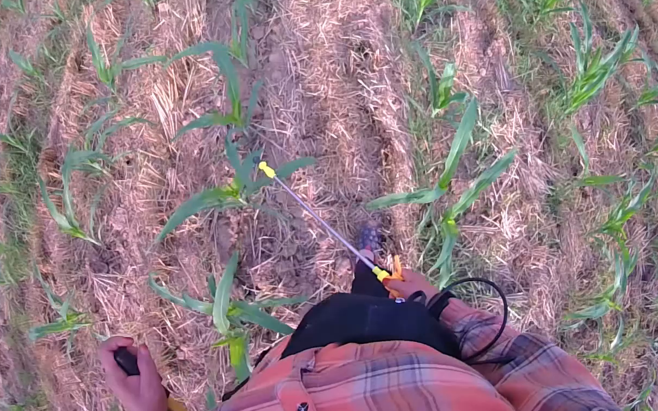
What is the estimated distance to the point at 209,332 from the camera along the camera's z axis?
1168mm

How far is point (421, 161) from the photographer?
4.156ft

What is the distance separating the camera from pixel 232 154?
1.061 m

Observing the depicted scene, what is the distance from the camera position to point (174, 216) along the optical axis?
939mm

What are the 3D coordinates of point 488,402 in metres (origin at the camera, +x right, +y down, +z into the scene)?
(0.115, 0.152, 0.198)

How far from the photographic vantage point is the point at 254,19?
4.726 feet

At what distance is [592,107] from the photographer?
131.4 cm

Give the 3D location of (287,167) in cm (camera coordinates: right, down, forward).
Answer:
(-16.5, -15.1, 131.7)

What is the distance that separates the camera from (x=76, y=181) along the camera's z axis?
1.259 m

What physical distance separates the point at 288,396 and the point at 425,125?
4.003 feet

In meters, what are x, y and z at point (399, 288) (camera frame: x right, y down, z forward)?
(0.126, 0.152, 0.583)

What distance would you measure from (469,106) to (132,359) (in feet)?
3.425

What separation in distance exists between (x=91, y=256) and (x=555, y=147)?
2.138 meters

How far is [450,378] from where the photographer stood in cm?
23.1

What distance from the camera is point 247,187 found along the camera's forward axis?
107.4cm

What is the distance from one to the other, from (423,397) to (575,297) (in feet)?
4.751

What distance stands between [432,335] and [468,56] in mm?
1354
